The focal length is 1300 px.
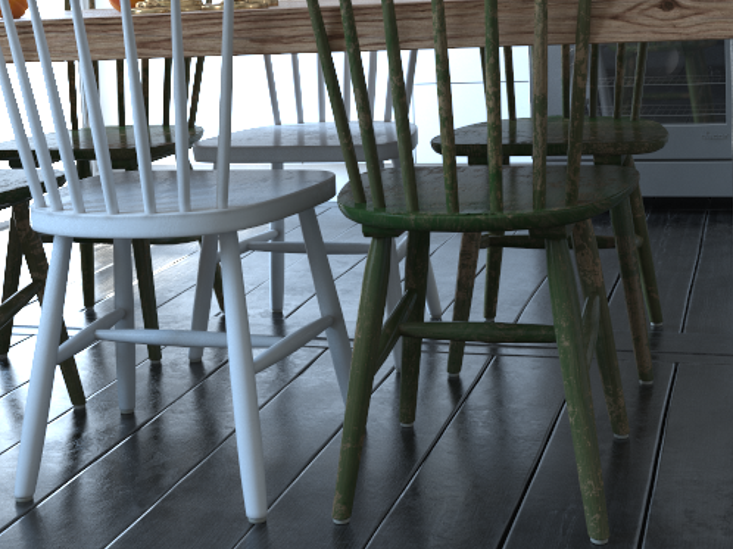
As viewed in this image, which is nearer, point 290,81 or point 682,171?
point 682,171

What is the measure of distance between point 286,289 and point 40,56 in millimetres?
1551

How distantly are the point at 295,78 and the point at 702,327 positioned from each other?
3.36 feet

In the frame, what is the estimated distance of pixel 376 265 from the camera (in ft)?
5.97

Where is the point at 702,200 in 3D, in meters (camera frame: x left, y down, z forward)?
(-1.07, -0.24, 4.18)

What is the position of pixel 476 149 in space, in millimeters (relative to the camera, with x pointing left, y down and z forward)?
(-201, -231, 2380)

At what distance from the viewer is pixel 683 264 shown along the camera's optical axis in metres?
3.32

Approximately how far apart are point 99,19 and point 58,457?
29.5 inches

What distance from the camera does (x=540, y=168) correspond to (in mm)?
1679

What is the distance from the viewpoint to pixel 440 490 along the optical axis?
1953 mm

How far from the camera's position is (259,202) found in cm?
186

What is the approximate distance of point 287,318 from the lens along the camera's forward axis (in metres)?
2.96

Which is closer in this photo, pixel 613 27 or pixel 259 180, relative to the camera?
pixel 613 27

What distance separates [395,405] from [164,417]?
0.41 metres

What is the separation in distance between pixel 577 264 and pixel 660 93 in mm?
2004

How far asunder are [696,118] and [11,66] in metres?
11.4

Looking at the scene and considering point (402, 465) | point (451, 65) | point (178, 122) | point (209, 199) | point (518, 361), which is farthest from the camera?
point (451, 65)

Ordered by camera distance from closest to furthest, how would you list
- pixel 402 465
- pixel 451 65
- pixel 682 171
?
pixel 402 465 → pixel 682 171 → pixel 451 65

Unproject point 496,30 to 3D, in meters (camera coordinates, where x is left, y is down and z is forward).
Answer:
(-0.16, -0.31, 1.60)

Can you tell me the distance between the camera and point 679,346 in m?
2.60

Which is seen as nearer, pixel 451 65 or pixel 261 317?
pixel 261 317

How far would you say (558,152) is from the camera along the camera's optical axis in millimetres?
2345

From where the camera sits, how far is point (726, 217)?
12.8ft
